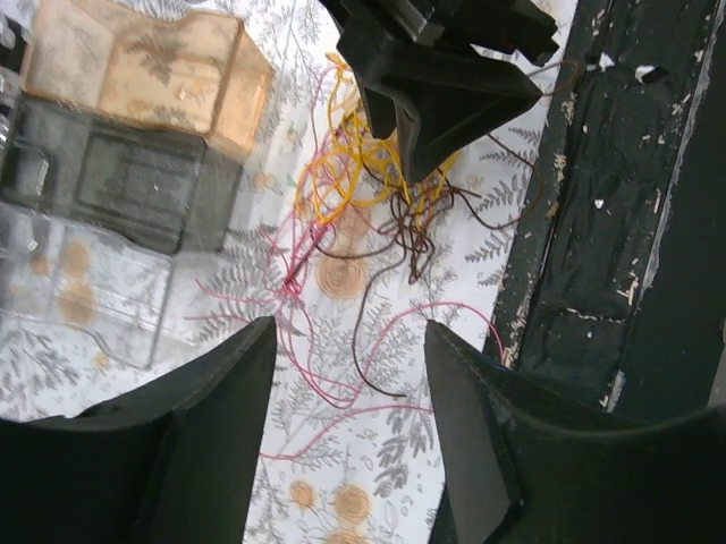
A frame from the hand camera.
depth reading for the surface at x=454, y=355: 109 millimeters.
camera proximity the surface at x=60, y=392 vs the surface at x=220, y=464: The surface at x=220, y=464.
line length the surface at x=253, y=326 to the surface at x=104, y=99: 348 millimeters.
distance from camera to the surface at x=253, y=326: 133 millimeters.
